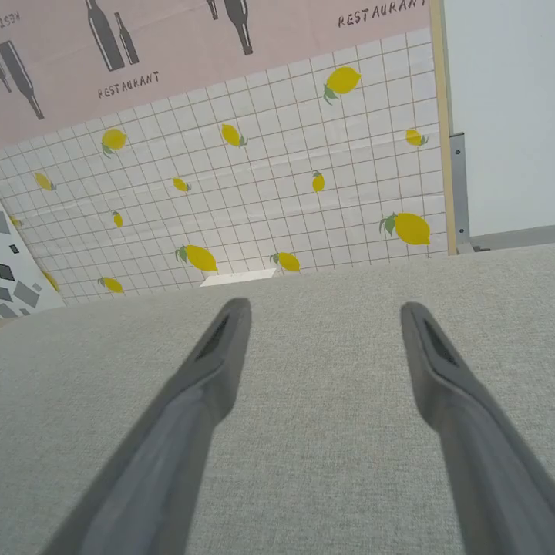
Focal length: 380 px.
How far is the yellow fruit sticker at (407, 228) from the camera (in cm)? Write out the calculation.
True size ≈ 11.6 cm
Edges: (380, 228), (429, 228)
Size in the image = 429 - 380 = 49 px
Distance = focal length * true size / size in the image = 380 * 11.6 / 49 = 90.0 cm
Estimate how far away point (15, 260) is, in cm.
121.3
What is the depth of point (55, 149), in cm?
99.3
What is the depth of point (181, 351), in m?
0.37
